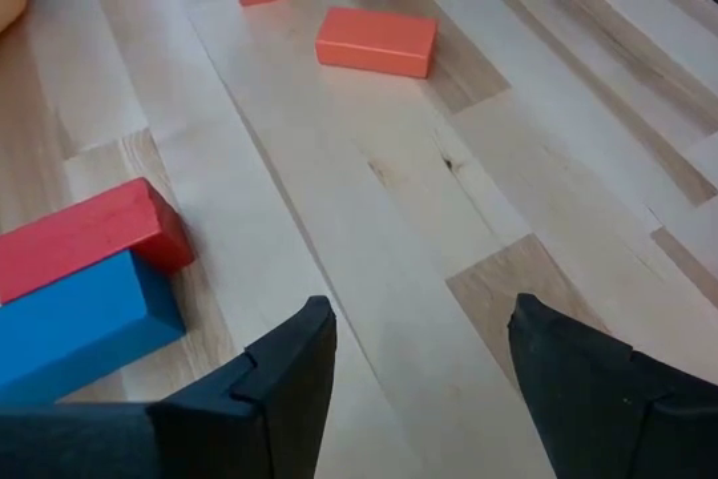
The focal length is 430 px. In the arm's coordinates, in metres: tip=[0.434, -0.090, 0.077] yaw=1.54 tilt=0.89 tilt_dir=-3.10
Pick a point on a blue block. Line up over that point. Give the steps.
Blue block: pixel (48, 343)
Where the gripper would land: (423, 379)
Error right in the picture ≈ -0.125 m
Error up in the picture ≈ 0.005 m
Picture right, in the arm's axes = (cos(yaw), sin(yaw)) = (cos(1.54), sin(1.54)) = (0.031, 1.000)
Picture up, in the arm's axes = (-sin(yaw), cos(yaw)) = (-1.000, 0.031)
Move = error right × picture right + error up × picture up = -0.125 × (0.031, 1.000) + 0.005 × (-1.000, 0.031) = (-0.009, -0.125) m
New position = tip + move = (0.434, -0.090) + (-0.009, -0.125) = (0.425, -0.215) m
Length of the move = √((-0.009)² + (-0.125)²) = 0.125 m
Lined up to begin with (within 0.02 m)? 0.125 ≥ 0.02, so no
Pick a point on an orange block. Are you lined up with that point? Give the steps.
Orange block: pixel (370, 40)
Where the gripper would land: (423, 379)
Error right in the picture ≈ -0.019 m
Error up in the picture ≈ 0.162 m
Picture right, in the arm's axes = (cos(yaw), sin(yaw)) = (cos(1.54), sin(1.54)) = (0.031, 1.000)
Picture up, in the arm's axes = (-sin(yaw), cos(yaw)) = (-1.000, 0.031)
Move = error right × picture right + error up × picture up = -0.019 × (0.031, 1.000) + 0.162 × (-1.000, 0.031) = (-0.163, -0.014) m
New position = tip + move = (0.434, -0.090) + (-0.163, -0.014) = (0.271, -0.104) m
Length of the move = √((-0.163)² + (-0.014)²) = 0.164 m
Lined up (within 0.02 m)? 0.164 ≥ 0.02, so no
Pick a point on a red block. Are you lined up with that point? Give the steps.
Red block: pixel (128, 218)
Where the gripper would land: (423, 379)
Error right in the picture ≈ -0.110 m
Error up in the picture ≈ 0.052 m
Picture right, in the arm's axes = (cos(yaw), sin(yaw)) = (cos(1.54), sin(1.54)) = (0.031, 1.000)
Picture up, in the arm's axes = (-sin(yaw), cos(yaw)) = (-1.000, 0.031)
Move = error right × picture right + error up × picture up = -0.110 × (0.031, 1.000) + 0.052 × (-1.000, 0.031) = (-0.055, -0.108) m
New position = tip + move = (0.434, -0.090) + (-0.055, -0.108) = (0.379, -0.198) m
Length of the move = √((-0.055)² + (-0.108)²) = 0.121 m
Lined up (within 0.02 m)? 0.121 ≥ 0.02, so no
